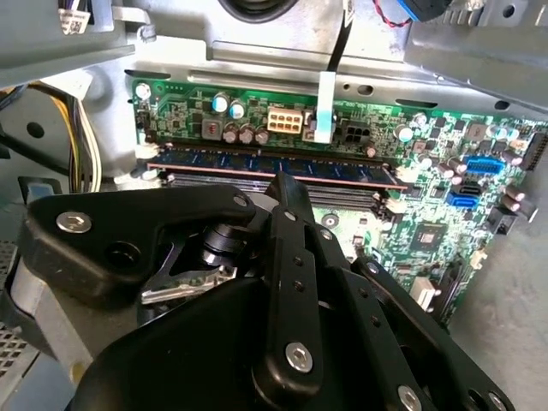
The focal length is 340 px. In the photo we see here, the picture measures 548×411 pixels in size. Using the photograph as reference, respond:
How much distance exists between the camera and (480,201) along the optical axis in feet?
0.740

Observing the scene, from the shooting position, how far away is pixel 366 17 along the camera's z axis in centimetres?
18.2

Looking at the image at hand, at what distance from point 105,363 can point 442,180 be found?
217mm

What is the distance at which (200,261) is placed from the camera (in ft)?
0.342

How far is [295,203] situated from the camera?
0.448 feet

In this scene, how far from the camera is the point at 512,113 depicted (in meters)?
0.204

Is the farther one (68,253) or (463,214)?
(463,214)

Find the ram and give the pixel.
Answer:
[274, 165]

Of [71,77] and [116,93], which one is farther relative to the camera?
[116,93]

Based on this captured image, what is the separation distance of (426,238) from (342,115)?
111 mm

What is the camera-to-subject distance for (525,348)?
21.2 centimetres

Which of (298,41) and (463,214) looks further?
(463,214)

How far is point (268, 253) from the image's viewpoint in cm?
9.5

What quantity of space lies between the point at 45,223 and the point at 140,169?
13.3 cm

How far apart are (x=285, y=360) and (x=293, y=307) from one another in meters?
0.014

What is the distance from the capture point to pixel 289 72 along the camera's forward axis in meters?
0.193

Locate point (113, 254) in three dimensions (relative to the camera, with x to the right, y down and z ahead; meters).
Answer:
(-0.033, 0.010, 0.069)

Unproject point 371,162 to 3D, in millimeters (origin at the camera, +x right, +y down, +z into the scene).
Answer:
(59, -25, 202)
